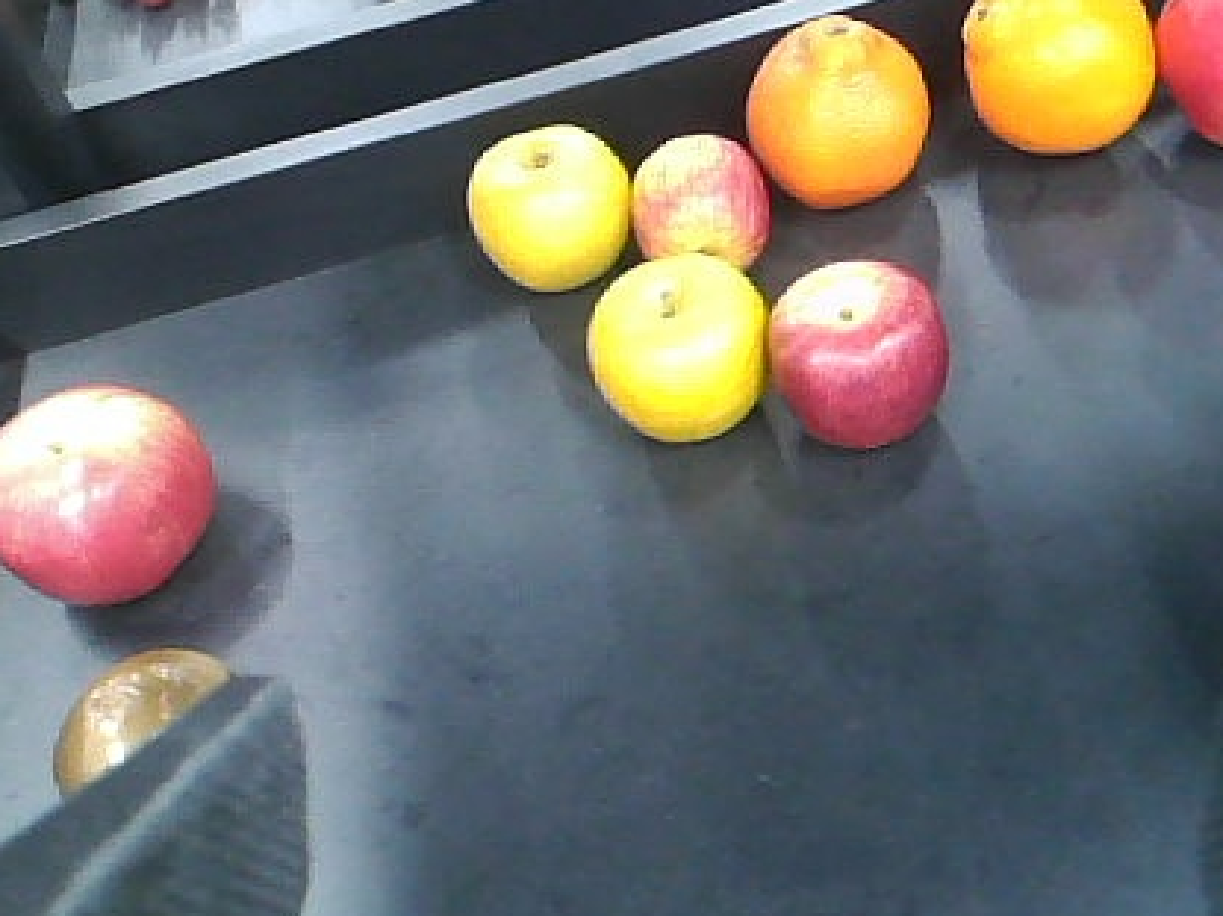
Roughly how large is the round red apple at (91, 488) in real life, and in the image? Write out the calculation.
True size ≈ 9.0 cm
Edge pixels: (18, 416), (173, 570)
Size in pixels = √((173 − 18)² + (570 − 416)²) = 218 px
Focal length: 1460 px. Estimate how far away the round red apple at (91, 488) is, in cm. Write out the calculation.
Distance = focal length × true size ÷ size in pixels = 1460 × 9.0 ÷ 218 = 60.3 cm
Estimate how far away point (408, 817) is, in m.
0.555
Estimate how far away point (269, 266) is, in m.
0.784
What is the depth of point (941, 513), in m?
0.615
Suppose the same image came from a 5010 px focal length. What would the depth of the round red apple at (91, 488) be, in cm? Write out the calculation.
Distance = focal length × true size ÷ size in pixels = 5010 × 9.0 ÷ 218 = 206.8 cm
